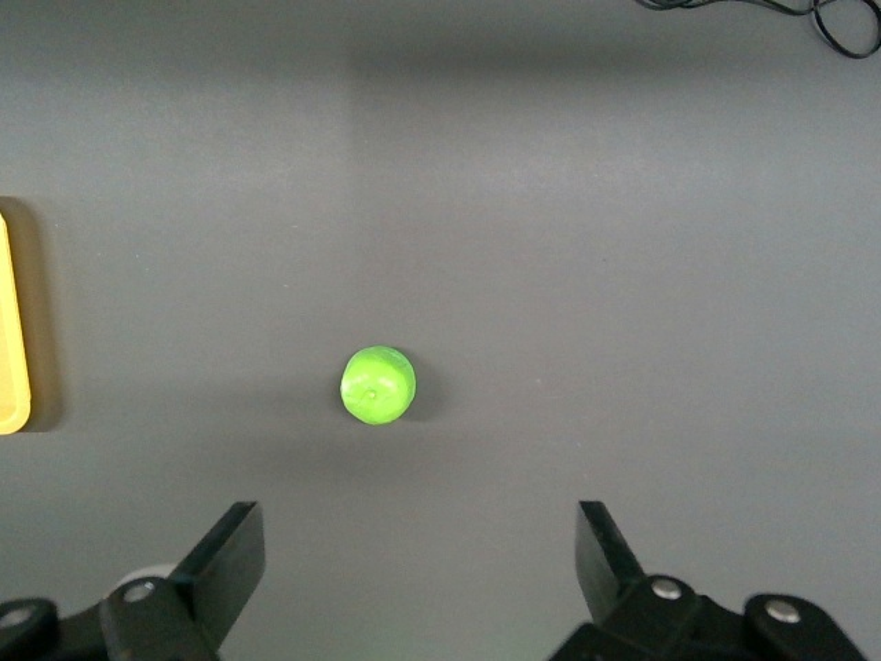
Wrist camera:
Quick one: is the apple located at <379, 384> under 11 cm wide?

Yes.

How far away from the viewer does the apple located at <379, 384> sit, in centimeters? Digits only.

52.4

